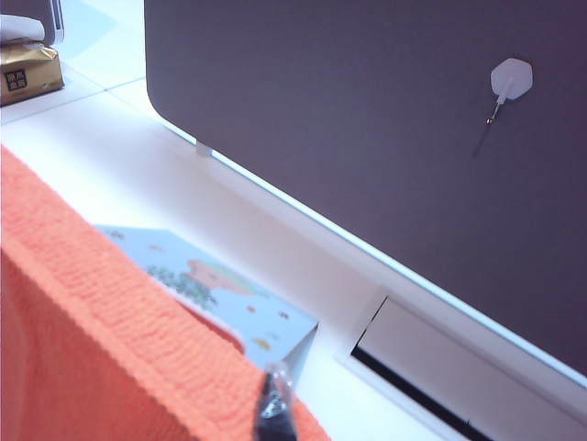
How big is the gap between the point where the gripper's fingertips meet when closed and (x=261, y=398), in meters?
0.01

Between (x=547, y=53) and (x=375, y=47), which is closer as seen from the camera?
(x=547, y=53)

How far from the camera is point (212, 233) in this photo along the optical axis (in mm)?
484

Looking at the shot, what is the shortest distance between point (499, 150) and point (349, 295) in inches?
8.29

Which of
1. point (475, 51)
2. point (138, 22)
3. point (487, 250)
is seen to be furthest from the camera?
point (138, 22)

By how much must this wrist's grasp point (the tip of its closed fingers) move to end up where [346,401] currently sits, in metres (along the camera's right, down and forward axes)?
(0.051, 0.125, 0.277)

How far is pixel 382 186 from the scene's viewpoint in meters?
0.44

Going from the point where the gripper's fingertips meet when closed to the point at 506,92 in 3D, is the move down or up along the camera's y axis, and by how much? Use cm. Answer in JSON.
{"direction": "up", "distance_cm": 13.8}

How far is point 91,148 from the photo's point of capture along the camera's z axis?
0.54 m

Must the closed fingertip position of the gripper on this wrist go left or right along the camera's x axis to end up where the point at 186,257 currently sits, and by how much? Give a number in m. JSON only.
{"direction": "left", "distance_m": 0.098}

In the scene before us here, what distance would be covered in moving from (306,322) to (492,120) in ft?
0.80

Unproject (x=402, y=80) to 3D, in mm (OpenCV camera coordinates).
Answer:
(93, -124, 376)

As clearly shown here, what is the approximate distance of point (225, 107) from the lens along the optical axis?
51.2cm

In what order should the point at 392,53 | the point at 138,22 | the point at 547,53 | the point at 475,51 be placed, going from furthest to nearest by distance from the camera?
the point at 138,22 > the point at 392,53 > the point at 475,51 > the point at 547,53

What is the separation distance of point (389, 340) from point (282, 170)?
232mm

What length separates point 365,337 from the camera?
42.5 centimetres

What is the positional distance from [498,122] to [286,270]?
25.6 centimetres

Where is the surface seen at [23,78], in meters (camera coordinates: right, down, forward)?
(-0.370, -0.189, 0.562)

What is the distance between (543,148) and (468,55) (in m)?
0.10

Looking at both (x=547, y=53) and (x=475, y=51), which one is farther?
(x=475, y=51)

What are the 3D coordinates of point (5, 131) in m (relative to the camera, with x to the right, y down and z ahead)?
(-0.369, -0.110, 0.527)

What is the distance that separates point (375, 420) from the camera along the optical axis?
1.202 ft

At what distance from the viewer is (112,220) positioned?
466mm

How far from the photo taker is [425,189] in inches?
16.45

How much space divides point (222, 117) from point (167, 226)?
0.15 meters

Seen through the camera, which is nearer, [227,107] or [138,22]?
[227,107]

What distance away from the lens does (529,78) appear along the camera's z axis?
12.60 inches
